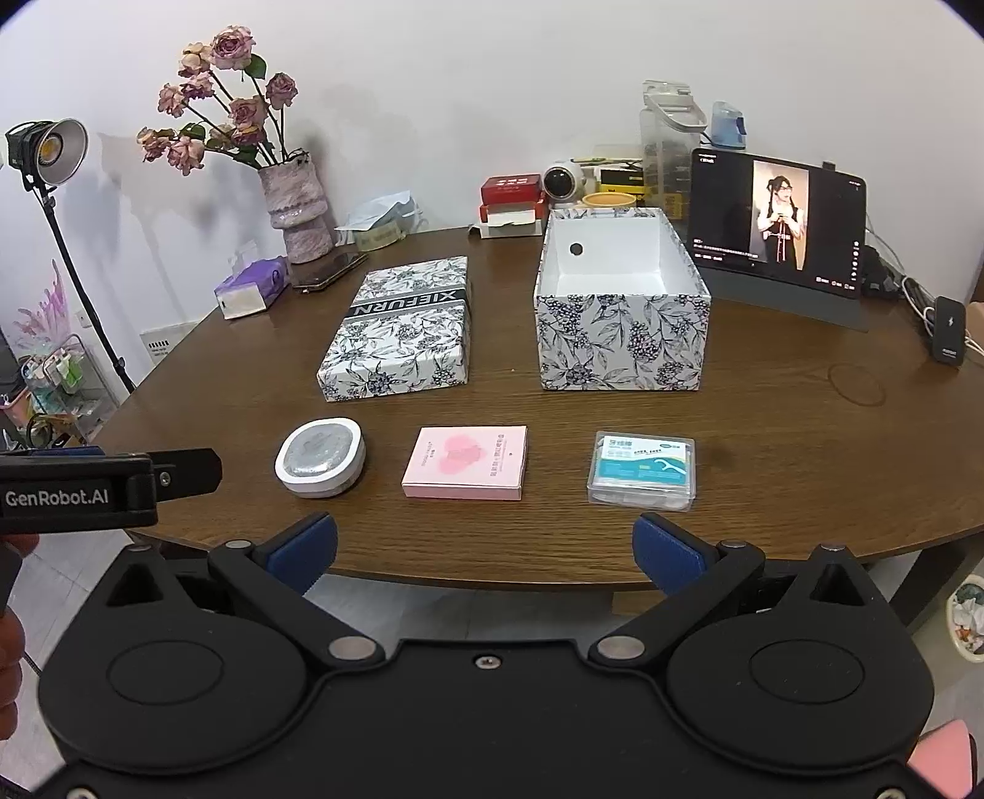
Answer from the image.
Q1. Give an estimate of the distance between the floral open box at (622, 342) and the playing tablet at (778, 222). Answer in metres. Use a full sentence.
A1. As the crow flies, the floral open box at (622, 342) to the playing tablet at (778, 222) is 0.404 m.

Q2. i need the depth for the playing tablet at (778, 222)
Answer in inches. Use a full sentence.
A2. The playing tablet at (778, 222) lies at roughly 21.0 in from the camera.

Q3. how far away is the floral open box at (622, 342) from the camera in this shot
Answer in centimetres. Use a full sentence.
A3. The floral open box at (622, 342) lies at roughly 39.0 cm from the camera.

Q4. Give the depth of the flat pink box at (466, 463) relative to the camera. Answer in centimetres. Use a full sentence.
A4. The depth of the flat pink box at (466, 463) is 36.1 cm.

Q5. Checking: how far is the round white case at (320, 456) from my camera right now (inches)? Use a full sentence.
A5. From the lens, the round white case at (320, 456) is about 14.5 in away.

